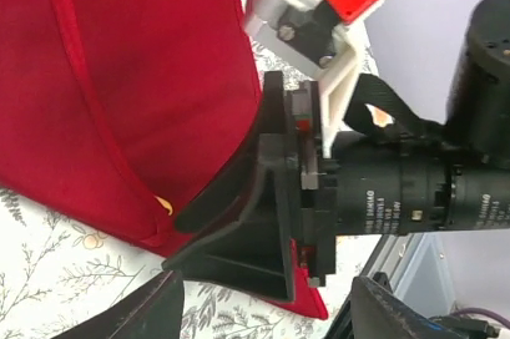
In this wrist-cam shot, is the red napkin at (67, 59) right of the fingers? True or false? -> False
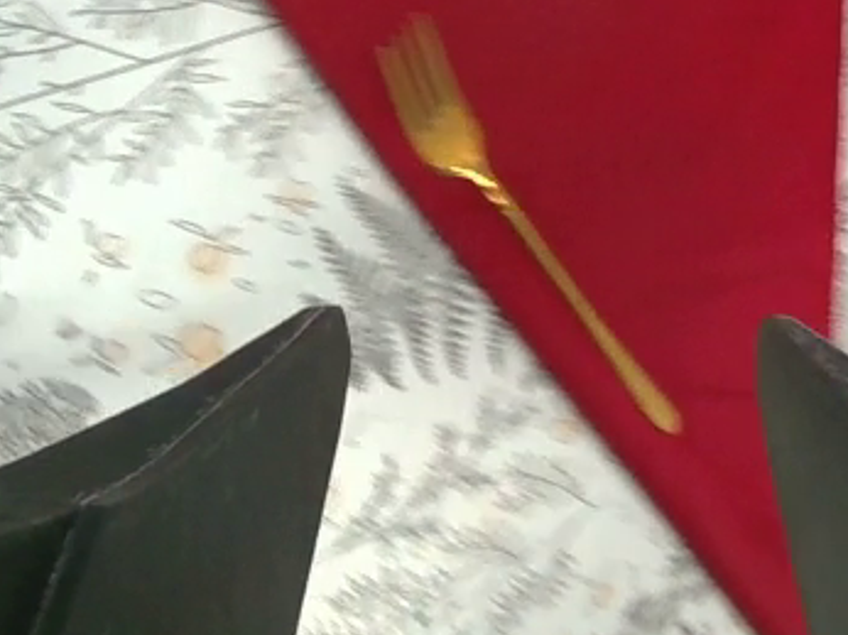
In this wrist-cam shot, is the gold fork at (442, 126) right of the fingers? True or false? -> False
